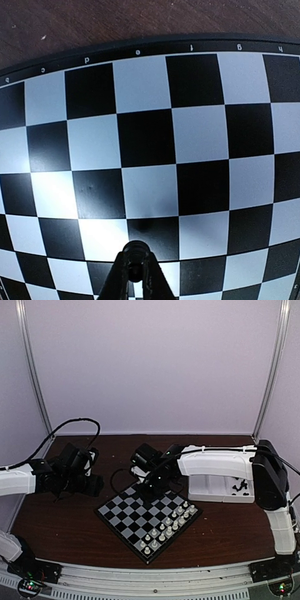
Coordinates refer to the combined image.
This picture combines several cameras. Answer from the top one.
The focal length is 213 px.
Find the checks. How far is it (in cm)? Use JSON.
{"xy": [147, 138], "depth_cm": 12.0}
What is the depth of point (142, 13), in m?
0.132
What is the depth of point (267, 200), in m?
0.112
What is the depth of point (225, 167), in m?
0.115
